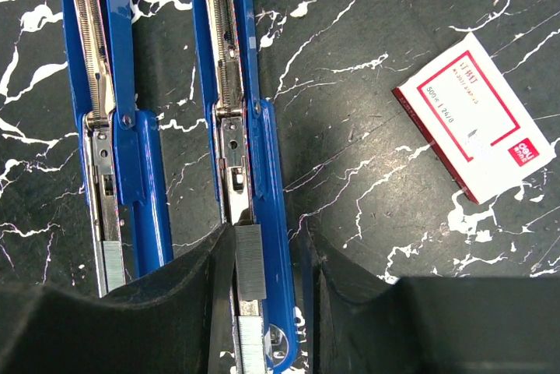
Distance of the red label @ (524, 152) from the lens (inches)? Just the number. 6.0
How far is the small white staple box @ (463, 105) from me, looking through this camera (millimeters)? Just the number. 152
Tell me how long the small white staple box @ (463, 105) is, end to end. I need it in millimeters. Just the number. 69
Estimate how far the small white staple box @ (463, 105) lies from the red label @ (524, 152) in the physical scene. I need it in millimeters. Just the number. 35
